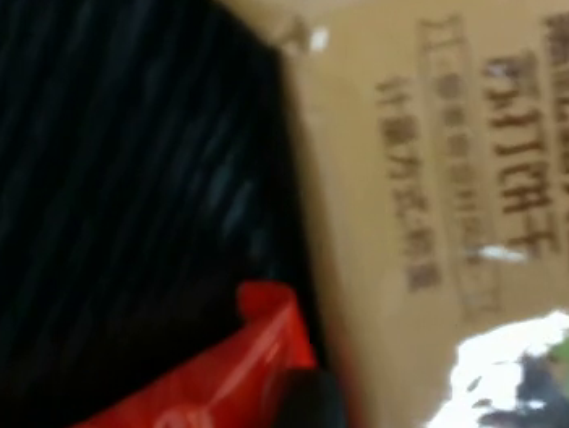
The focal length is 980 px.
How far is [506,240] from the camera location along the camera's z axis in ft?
0.406

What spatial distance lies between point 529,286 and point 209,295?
42 millimetres

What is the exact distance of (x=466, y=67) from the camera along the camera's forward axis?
0.385 ft

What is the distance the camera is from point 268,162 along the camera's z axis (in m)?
0.130

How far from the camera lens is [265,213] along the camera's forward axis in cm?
13.2

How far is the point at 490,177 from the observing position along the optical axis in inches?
4.77

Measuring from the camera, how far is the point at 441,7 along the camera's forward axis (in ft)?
0.378

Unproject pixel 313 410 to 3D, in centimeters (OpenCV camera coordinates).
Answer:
(0.3, 2.0, 10.0)

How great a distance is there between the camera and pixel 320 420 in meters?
0.098

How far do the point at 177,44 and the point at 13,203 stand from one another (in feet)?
0.098

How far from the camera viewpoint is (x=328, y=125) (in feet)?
0.385

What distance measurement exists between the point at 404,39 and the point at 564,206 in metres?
0.029

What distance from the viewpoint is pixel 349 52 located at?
116 mm

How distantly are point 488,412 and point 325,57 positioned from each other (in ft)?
0.170

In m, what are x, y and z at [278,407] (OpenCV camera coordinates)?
(-0.001, 0.022, 0.109)

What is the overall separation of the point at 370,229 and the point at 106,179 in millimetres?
35

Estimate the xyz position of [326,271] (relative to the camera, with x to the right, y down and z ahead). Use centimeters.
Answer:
(0.5, 0.7, 12.5)

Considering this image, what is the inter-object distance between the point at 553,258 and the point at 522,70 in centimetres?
2.4
